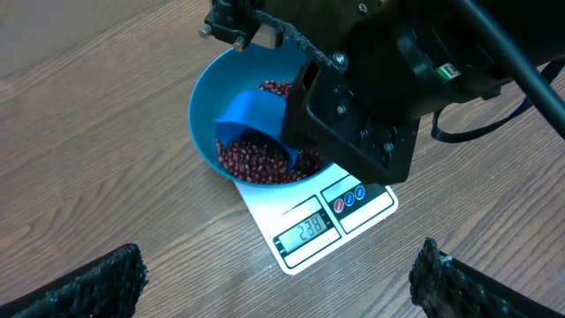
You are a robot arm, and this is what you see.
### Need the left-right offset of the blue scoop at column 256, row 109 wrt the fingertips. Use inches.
left: 0.9in

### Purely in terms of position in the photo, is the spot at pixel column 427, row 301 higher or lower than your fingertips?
lower

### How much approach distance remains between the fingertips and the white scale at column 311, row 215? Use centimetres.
19.2cm

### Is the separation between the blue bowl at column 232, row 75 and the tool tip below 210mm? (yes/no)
no

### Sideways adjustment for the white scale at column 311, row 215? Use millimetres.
right: 31mm

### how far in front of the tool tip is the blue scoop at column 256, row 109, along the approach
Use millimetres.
179mm

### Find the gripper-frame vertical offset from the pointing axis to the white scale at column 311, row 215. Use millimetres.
down: 126mm

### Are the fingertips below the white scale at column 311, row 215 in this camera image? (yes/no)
yes

